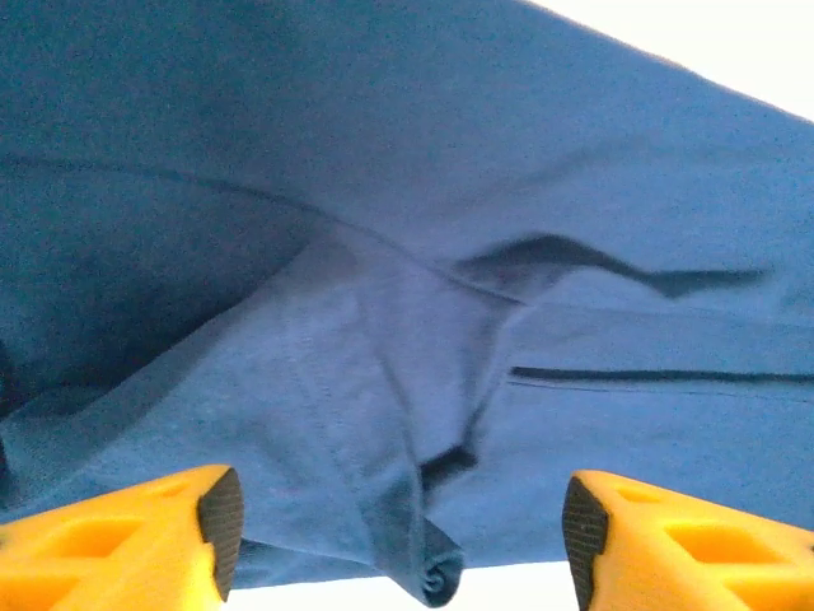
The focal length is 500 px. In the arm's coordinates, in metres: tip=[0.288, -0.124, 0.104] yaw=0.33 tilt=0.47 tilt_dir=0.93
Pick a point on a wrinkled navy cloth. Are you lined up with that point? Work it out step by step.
Wrinkled navy cloth: pixel (383, 293)
Going straight down, the gripper lands at: (312, 372)
Error right in the picture ≈ 0.029 m
Error up in the picture ≈ 0.022 m
Picture right, in the arm's axes = (cos(yaw), sin(yaw)) = (cos(0.33), sin(0.33)) = (0.946, 0.324)
Picture up, in the arm's axes = (-sin(yaw), cos(yaw)) = (-0.324, 0.946)
Move = error right · picture right + error up · picture up = 0.029 · (0.946, 0.324) + 0.022 · (-0.324, 0.946) = (0.020, 0.030) m
Target = tip + move = (0.288, -0.124) + (0.020, 0.030) = (0.308, -0.094) m
Length of the move = √(0.020² + 0.030²) = 0.036 m
Lined up (within 0.02 m)? 0.036 ≥ 0.02, so no
